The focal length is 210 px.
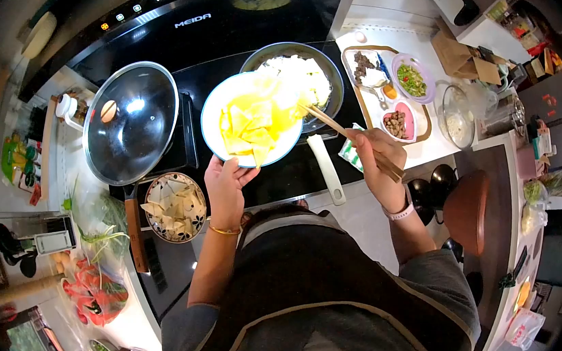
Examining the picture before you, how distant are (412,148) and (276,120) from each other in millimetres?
504

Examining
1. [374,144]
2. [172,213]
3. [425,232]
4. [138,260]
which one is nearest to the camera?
[374,144]

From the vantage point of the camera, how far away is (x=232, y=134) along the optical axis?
39.0 cm

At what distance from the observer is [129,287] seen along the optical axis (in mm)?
511

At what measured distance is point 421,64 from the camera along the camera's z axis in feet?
1.937

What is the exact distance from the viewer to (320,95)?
53.1 cm

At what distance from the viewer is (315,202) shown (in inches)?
52.26

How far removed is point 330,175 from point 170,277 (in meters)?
0.871

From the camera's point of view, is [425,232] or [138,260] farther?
[138,260]

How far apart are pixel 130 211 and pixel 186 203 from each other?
0.582 feet

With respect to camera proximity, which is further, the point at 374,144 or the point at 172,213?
the point at 172,213

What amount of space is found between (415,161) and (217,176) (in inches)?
25.24

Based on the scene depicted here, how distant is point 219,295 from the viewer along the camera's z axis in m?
0.321

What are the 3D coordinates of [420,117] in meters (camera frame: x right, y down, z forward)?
(0.502, -0.201, 0.612)

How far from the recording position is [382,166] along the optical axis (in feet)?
0.831

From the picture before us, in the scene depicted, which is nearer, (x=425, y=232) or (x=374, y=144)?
(x=374, y=144)

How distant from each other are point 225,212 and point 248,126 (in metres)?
0.169

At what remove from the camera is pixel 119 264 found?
49.3cm

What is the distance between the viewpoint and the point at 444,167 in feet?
4.333

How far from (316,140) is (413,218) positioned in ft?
0.912

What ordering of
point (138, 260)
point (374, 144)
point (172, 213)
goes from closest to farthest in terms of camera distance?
1. point (374, 144)
2. point (138, 260)
3. point (172, 213)

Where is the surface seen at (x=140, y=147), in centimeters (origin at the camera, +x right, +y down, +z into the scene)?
(-40.5, -7.8, 50.4)

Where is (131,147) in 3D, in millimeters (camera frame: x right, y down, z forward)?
(-433, -78, 495)
